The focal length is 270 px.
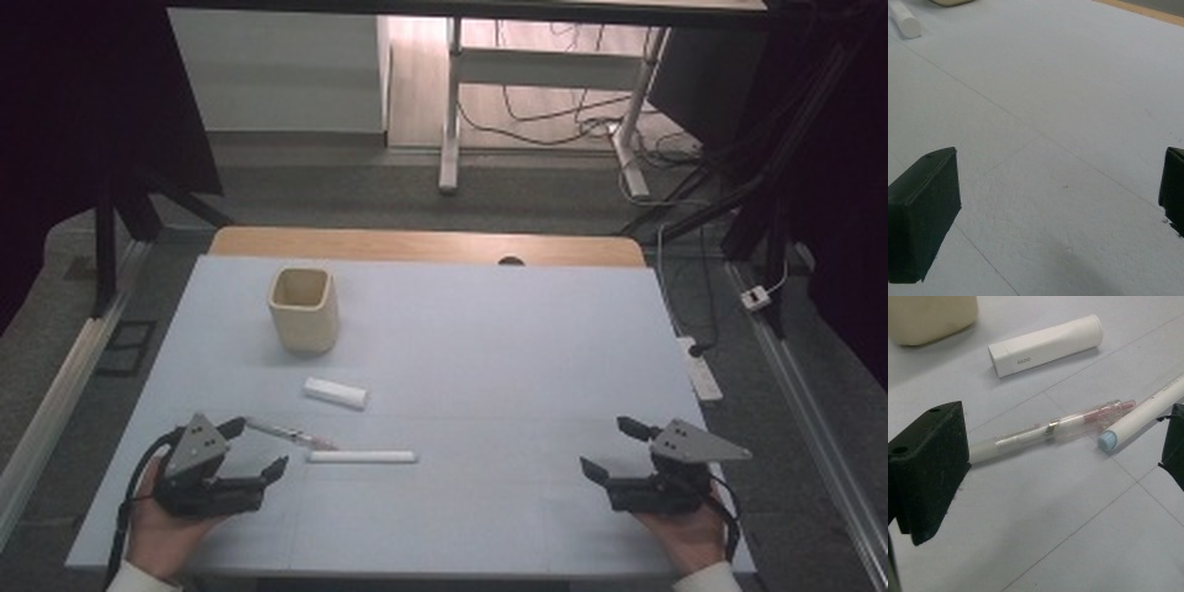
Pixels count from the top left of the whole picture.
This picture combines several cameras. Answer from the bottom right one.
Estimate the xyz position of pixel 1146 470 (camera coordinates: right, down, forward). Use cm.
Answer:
(6.5, 1.6, 15.4)

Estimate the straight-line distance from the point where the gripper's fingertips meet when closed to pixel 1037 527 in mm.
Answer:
58

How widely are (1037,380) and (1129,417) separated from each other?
2.92 inches

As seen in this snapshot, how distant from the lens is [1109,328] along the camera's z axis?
234 mm

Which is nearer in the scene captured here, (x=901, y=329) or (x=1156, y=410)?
(x=1156, y=410)

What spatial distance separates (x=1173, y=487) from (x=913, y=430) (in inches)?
5.33

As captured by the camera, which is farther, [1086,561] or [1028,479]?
[1028,479]

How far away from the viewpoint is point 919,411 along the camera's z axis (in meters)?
0.192

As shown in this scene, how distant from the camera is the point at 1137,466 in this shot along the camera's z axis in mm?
156

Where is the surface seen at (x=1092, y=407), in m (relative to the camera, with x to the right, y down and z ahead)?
(0.038, -0.025, 0.180)

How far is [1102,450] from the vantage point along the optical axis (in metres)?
0.164

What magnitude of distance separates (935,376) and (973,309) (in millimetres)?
73

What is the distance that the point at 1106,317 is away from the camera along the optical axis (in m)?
0.244

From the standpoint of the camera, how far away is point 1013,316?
0.253 metres

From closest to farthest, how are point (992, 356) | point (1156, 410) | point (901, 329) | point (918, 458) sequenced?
point (918, 458) < point (1156, 410) < point (992, 356) < point (901, 329)

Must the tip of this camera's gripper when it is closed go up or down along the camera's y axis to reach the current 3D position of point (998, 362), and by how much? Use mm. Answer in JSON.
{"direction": "up", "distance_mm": 54}

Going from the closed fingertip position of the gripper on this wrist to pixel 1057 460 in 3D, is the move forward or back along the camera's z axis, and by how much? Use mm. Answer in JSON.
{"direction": "forward", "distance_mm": 55}

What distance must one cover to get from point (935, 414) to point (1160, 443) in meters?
0.133

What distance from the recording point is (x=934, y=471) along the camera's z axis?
0.271 ft

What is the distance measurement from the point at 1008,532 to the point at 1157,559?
7.5cm

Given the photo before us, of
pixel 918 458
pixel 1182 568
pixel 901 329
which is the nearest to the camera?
pixel 918 458

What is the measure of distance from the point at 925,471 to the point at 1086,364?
0.166 m

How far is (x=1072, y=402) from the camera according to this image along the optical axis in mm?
188

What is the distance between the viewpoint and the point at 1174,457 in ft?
0.310

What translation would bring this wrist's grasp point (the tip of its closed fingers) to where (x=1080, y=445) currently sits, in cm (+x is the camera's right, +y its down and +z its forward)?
(1.9, 0.6, 6.0)

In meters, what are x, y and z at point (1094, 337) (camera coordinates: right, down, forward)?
(0.046, -0.083, 0.205)

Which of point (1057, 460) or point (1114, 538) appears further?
point (1057, 460)
